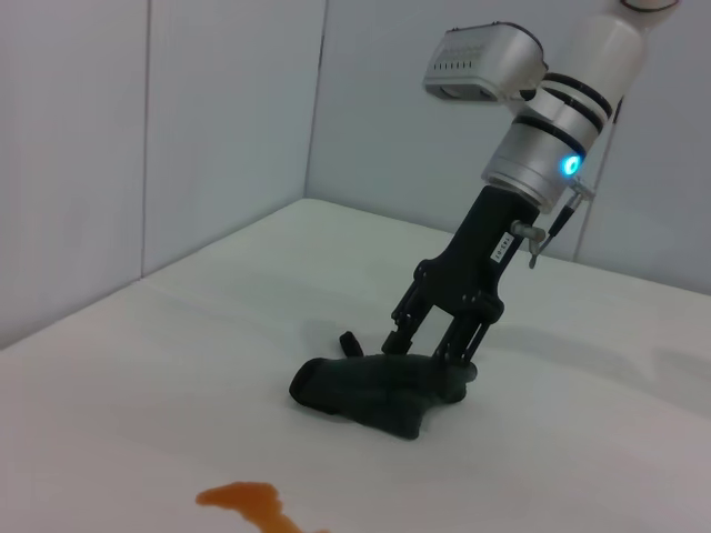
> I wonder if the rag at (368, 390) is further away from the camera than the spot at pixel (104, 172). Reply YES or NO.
NO
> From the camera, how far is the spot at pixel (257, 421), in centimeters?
48.6 cm
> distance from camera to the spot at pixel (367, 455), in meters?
0.468 m
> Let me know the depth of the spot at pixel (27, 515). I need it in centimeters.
37.7 cm
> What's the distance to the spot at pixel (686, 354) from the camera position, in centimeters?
69.7 cm
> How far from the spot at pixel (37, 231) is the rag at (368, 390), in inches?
11.2 in
